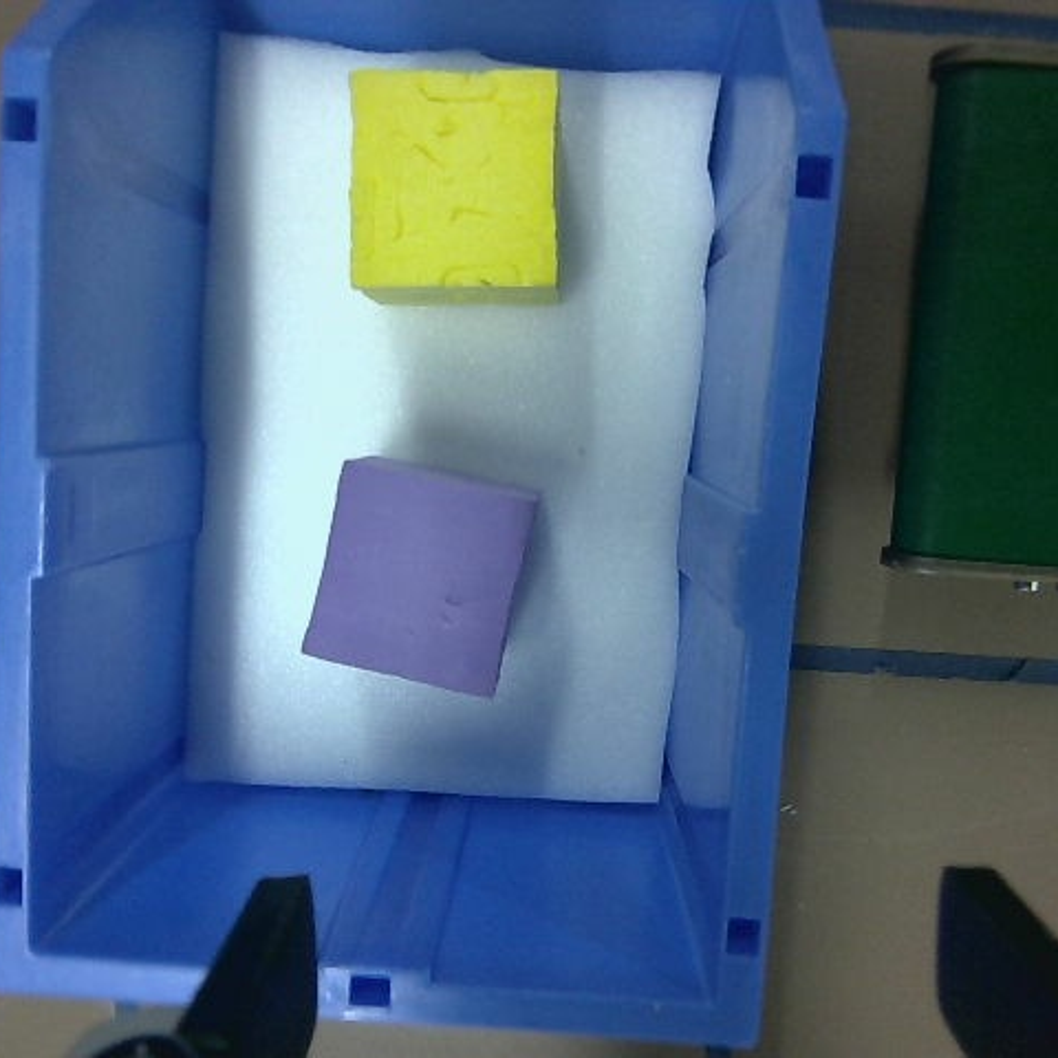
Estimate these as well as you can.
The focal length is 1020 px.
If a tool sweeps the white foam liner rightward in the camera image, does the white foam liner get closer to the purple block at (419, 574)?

no

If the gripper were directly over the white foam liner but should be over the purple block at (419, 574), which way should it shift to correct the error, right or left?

left

